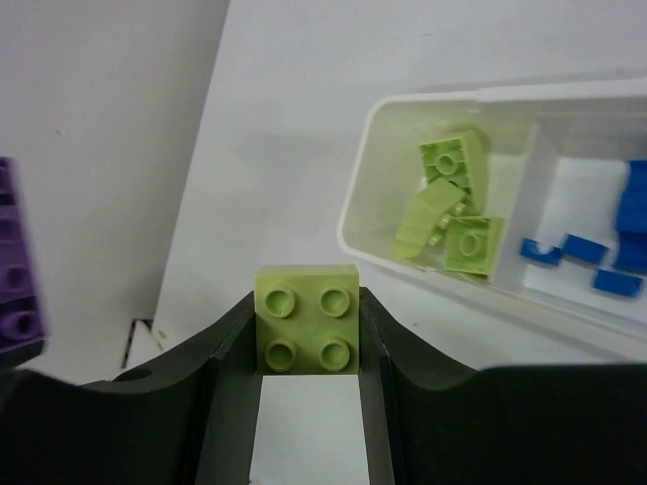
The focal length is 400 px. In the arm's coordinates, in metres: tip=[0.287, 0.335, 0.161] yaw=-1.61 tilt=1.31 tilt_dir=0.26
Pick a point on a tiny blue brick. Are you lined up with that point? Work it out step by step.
Tiny blue brick: pixel (531, 252)
Where the gripper would land if lowered straight down: (488, 322)
Offset right in the picture ≈ 0.038 m
Offset up in the picture ≈ 0.030 m
Picture right, in the arm's axes = (cos(yaw), sin(yaw)) = (cos(-1.61), sin(-1.61)) = (-0.039, -0.999)
Picture up, in the arm's axes = (-sin(yaw), cos(yaw)) = (0.999, -0.039)
Move = offset right × picture right + offset up × picture up = 0.038 × (-0.039, -0.999) + 0.030 × (0.999, -0.039) = (0.028, -0.039) m
Target = tip + move = (0.287, 0.335) + (0.028, -0.039) = (0.315, 0.296) m
Length of the move = √(0.028² + (-0.039)²) = 0.048 m
Lined up (within 0.02 m)? 0.048 ≥ 0.02, so no
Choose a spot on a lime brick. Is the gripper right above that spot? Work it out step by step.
Lime brick: pixel (306, 305)
Where the gripper would land if lowered straight down: (488, 322)
Offset right in the picture ≈ 0.020 m (measured in the arm's xy plane; from this camera angle, the point appears left of the landing spot)
Offset up in the picture ≈ -0.008 m (measured in the arm's xy plane; from this camera angle, the point appears above the landing spot)
Picture right, in the arm's axes = (cos(yaw), sin(yaw)) = (cos(-1.61), sin(-1.61)) = (-0.039, -0.999)
Picture up, in the arm's axes = (-sin(yaw), cos(yaw)) = (0.999, -0.039)
Move = offset right × picture right + offset up × picture up = 0.020 × (-0.039, -0.999) + (-0.008) × (0.999, -0.039) = (-0.009, -0.020) m
Target = tip + move = (0.287, 0.335) + (-0.009, -0.020) = (0.278, 0.315) m
Length of the move = √((-0.009)² + (-0.020)²) = 0.022 m
Lined up (within 0.02 m)? 0.022 ≥ 0.02, so no
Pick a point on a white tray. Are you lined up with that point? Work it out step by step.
White tray: pixel (562, 138)
Where the gripper would land if lowered straight down: (488, 322)
Offset right in the picture ≈ 0.064 m
Offset up in the picture ≈ 0.083 m
Picture right, in the arm's axes = (cos(yaw), sin(yaw)) = (cos(-1.61), sin(-1.61)) = (-0.039, -0.999)
Picture up, in the arm's axes = (-sin(yaw), cos(yaw)) = (0.999, -0.039)
Move = offset right × picture right + offset up × picture up = 0.064 × (-0.039, -0.999) + 0.083 × (0.999, -0.039) = (0.080, -0.067) m
Target = tip + move = (0.287, 0.335) + (0.080, -0.067) = (0.367, 0.268) m
Length of the move = √(0.080² + (-0.067)²) = 0.104 m
Lined up (within 0.02 m)? 0.104 ≥ 0.02, so no
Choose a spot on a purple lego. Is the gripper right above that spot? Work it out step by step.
Purple lego: pixel (21, 323)
Where the gripper would land if lowered straight down: (488, 322)
Offset right in the picture ≈ -0.108 m
Offset up in the picture ≈ -0.006 m
Picture right, in the arm's axes = (cos(yaw), sin(yaw)) = (cos(-1.61), sin(-1.61)) = (-0.039, -0.999)
Picture up, in the arm's axes = (-sin(yaw), cos(yaw)) = (0.999, -0.039)
Move = offset right × picture right + offset up × picture up = -0.108 × (-0.039, -0.999) + (-0.006) × (0.999, -0.039) = (-0.002, 0.108) m
Target = tip + move = (0.287, 0.335) + (-0.002, 0.108) = (0.285, 0.443) m
Length of the move = √((-0.002)² + 0.108²) = 0.108 m
Lined up (within 0.02 m)? 0.108 ≥ 0.02, so no
